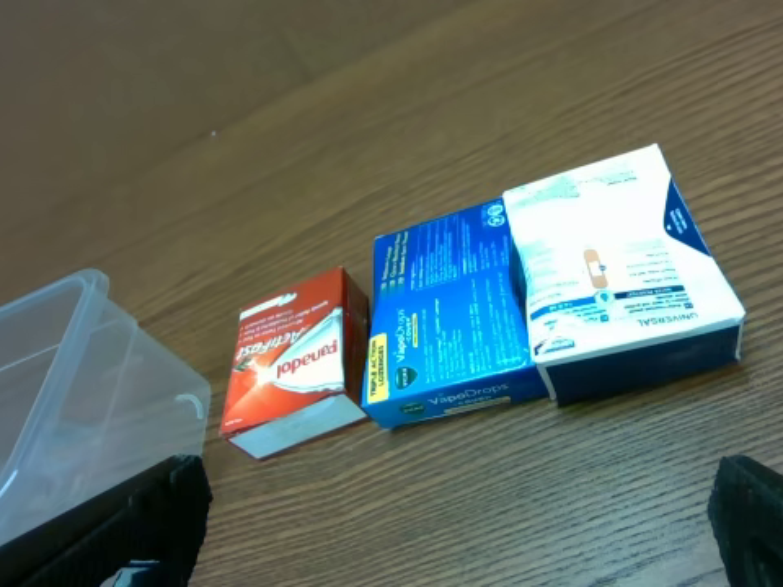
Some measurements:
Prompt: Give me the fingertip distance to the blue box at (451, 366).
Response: 0.13 meters

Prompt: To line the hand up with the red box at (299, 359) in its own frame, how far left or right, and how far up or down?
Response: 0.08 meters left, 0.07 meters down

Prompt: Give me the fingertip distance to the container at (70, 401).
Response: 0.19 meters

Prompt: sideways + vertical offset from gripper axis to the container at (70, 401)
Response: 0.15 meters left, 0.06 meters down

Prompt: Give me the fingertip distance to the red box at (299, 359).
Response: 0.18 meters

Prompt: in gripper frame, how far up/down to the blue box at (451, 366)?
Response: 0.05 meters down

